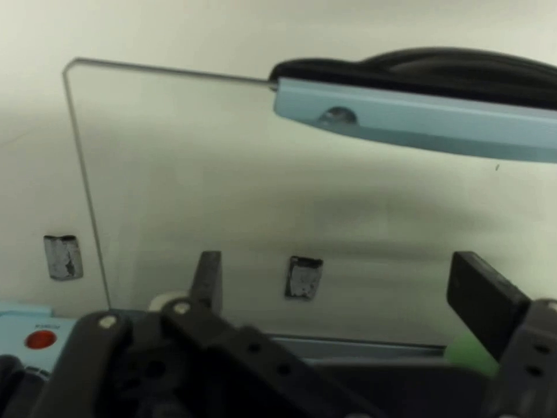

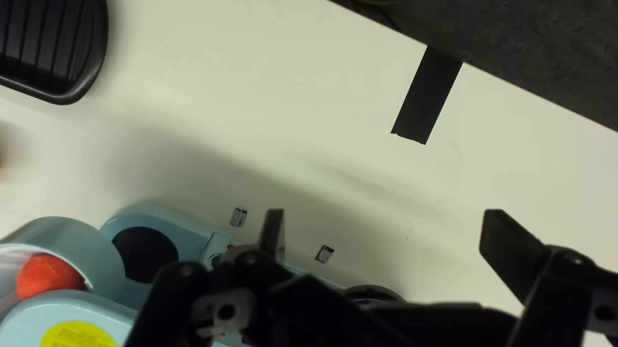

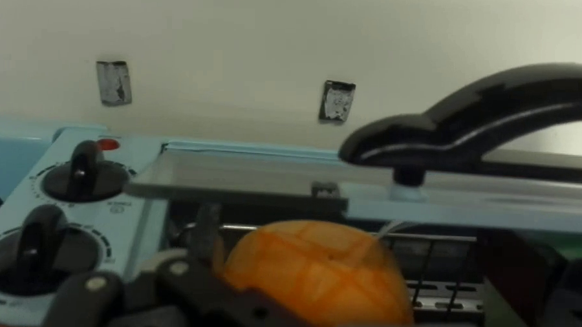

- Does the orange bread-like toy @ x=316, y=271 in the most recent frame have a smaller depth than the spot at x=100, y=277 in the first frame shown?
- yep
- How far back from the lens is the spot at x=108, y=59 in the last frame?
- 0.266m
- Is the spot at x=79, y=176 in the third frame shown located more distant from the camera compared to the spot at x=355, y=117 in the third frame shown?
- nope
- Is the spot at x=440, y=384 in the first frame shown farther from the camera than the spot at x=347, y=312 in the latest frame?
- nope
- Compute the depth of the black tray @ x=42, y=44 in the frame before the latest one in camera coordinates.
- 0.424m
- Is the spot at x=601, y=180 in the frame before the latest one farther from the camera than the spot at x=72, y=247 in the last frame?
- yep
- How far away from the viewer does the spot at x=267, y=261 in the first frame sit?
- 0.242m
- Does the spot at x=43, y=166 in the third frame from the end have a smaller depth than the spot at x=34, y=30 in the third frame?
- yep
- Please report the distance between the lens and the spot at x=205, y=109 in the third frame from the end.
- 0.209m
